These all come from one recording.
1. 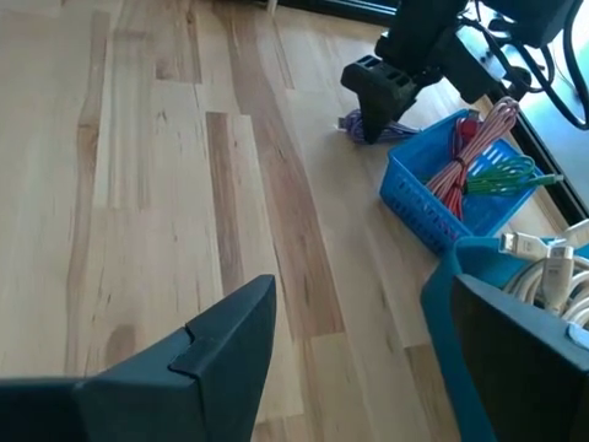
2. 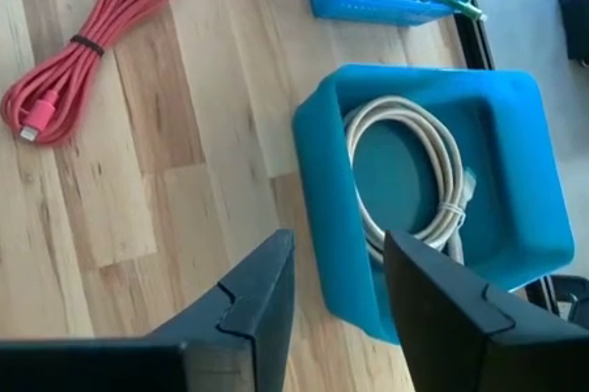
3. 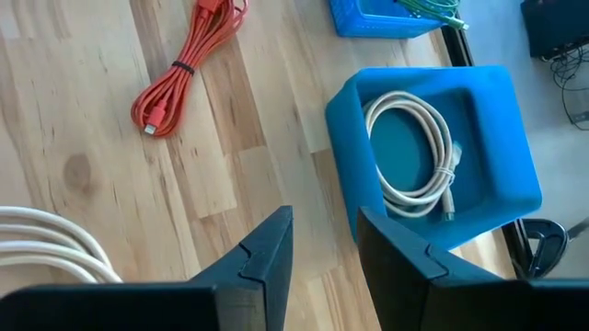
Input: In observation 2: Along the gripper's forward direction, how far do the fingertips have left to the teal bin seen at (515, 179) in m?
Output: 0.302 m
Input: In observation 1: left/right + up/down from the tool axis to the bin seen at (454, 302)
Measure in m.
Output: 0.021 m right and 0.001 m down
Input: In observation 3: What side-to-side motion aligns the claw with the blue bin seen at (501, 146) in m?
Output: 0.254 m right
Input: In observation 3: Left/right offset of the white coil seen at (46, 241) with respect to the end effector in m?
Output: 0.185 m left
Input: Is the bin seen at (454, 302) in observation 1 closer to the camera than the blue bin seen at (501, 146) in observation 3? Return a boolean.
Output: true
